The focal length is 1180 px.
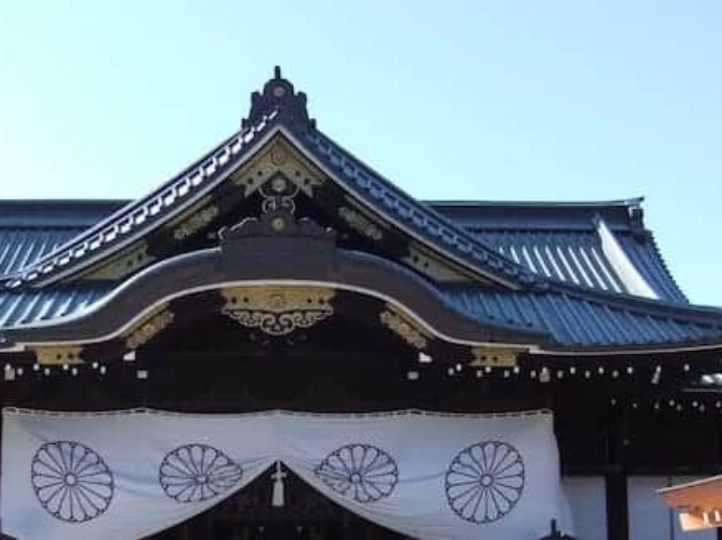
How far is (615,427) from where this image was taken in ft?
65.8

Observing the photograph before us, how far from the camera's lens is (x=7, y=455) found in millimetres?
17450

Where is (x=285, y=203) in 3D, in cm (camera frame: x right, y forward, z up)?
(-111, 1741, 98)

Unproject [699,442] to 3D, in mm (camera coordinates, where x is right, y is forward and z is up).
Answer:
(5797, 20391, -2961)

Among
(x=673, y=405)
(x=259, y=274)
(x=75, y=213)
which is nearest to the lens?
(x=259, y=274)

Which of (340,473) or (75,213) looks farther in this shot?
(75,213)

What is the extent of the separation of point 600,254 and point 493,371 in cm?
1014

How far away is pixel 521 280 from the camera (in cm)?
1999

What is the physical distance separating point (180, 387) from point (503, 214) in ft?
40.1

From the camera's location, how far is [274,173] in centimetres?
1865

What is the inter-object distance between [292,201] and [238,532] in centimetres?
610

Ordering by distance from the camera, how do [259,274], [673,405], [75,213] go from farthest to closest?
[75,213] → [673,405] → [259,274]

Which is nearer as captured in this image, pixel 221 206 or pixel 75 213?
pixel 221 206

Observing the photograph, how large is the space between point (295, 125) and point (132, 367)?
4.64 metres

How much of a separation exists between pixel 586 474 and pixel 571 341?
3.12 meters

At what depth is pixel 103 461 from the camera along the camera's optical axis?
17.5 metres

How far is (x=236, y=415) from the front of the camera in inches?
698

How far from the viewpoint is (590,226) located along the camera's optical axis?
93.1ft

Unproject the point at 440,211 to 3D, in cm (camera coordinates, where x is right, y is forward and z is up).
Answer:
(186, 2790, 136)

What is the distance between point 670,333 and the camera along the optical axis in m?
18.8

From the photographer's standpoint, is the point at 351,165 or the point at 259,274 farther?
the point at 351,165

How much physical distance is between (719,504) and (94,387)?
35.7 ft

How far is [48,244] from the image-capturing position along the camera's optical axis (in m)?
27.0
